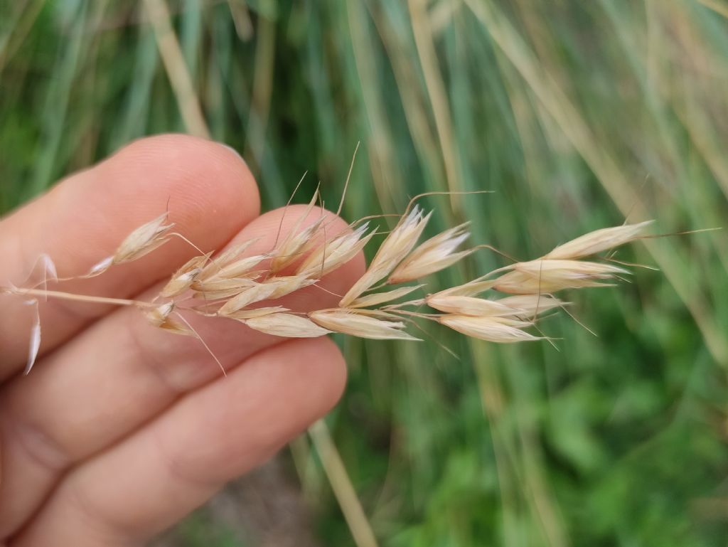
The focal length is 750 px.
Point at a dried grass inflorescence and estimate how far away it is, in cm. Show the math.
Position in the image: (367, 300)
Edges: (8, 291), (625, 274)
Size in the image = sqrt((625 - 8)^2 + (291 - 274)^2) = 617 px
Physical size ≈ 9.1 cm
Depth = focal length * physical size / size in the image = 750 * 9.1 / 617 = 11.1 cm
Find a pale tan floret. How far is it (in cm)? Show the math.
Position in the image: (554, 276)
Edges: (495, 280), (626, 270)
Size in the image = sqrt((626 - 495)^2 + (280 - 270)^2) = 131 px
Physical size ≈ 1.9 cm
Depth = focal length * physical size / size in the image = 750 * 1.9 / 131 = 10.9 cm
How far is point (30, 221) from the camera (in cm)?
14.0
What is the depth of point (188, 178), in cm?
12.9
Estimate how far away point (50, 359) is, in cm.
15.2
